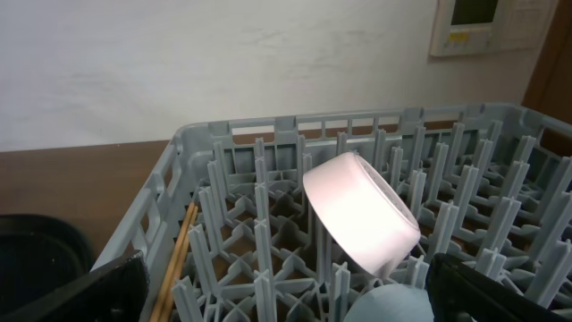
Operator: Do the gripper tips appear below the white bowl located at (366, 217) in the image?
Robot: Yes.
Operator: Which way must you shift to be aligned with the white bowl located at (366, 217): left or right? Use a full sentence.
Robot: The white bowl located at (366, 217) is positioned to the gripper's right.
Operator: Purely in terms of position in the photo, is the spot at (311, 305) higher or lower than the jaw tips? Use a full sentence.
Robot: The spot at (311, 305) is lower in the photo.
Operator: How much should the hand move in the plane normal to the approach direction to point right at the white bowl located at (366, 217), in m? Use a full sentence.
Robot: The alignment correction needed for the white bowl located at (366, 217) in the gripper frame is 0.063 meters to the right and 0.060 meters down.
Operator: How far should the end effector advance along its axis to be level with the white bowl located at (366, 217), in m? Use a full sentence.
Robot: Along the tool axis, the white bowl located at (366, 217) sits beyond the tool tip by 0.111 meters.
